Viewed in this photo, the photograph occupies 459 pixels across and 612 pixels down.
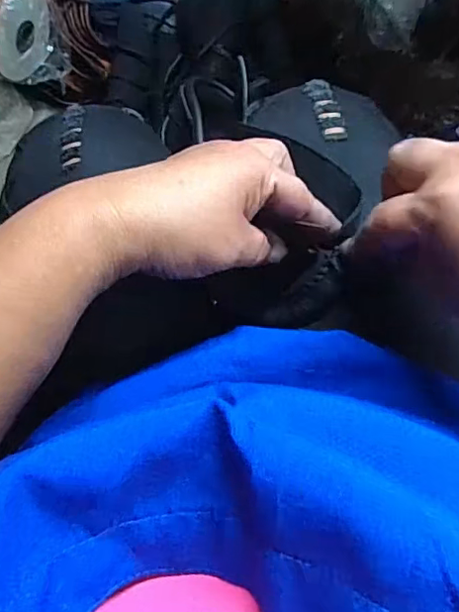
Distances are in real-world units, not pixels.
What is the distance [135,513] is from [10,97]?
2.298ft

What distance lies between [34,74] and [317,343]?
573 millimetres

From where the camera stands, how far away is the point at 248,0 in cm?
69.6

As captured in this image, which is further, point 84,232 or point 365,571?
point 84,232

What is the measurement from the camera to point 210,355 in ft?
0.99

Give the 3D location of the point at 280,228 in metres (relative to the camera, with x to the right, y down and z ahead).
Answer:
(0.028, -0.043, 0.308)

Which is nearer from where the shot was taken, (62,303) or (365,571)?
(365,571)

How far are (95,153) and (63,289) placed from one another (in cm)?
14.3

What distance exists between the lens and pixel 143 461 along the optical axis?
0.16 metres

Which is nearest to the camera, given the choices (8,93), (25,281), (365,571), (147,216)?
(365,571)

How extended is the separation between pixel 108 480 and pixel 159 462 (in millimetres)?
16

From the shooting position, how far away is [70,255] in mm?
224

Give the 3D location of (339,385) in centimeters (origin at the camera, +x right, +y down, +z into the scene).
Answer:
(6.0, 4.3, 30.7)

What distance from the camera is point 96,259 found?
231 millimetres

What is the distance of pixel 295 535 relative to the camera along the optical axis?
5.87 inches

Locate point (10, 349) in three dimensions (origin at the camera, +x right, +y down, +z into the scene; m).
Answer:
(-0.088, 0.017, 0.216)

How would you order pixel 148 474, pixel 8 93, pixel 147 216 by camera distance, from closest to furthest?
pixel 148 474 < pixel 147 216 < pixel 8 93

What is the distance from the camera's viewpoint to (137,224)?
235mm

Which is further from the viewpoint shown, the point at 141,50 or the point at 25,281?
the point at 141,50

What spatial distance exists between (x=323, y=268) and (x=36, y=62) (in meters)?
0.54

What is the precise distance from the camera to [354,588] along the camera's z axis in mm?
141

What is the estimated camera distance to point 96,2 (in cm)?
71.4

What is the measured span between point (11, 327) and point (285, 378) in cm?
15.2
